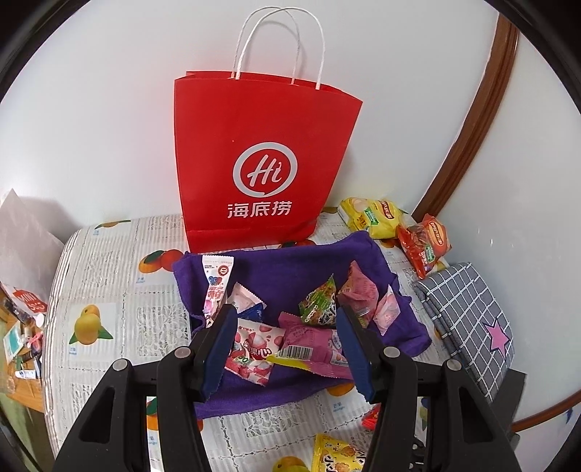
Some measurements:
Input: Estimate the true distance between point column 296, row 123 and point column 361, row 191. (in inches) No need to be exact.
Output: about 14 in
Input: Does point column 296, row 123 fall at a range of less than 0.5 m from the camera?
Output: yes
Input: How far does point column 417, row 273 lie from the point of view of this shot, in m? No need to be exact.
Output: about 0.42 m
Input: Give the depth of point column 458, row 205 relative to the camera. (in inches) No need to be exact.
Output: about 21 in
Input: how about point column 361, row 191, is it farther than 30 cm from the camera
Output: yes
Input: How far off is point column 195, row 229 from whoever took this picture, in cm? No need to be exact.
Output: about 32 cm
